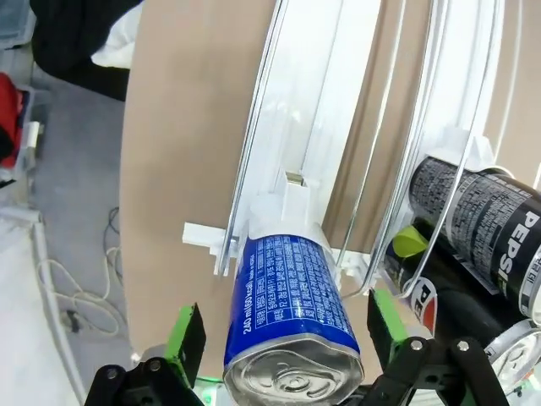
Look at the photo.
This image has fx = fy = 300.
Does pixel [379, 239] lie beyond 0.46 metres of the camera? no
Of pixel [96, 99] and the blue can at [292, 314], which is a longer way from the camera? pixel [96, 99]
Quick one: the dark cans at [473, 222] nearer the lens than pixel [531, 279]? no
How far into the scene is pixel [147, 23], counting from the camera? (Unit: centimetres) 16.9 centimetres
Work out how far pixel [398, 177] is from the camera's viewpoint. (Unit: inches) 8.7 inches
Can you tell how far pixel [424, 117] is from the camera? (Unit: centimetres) 20.1 centimetres
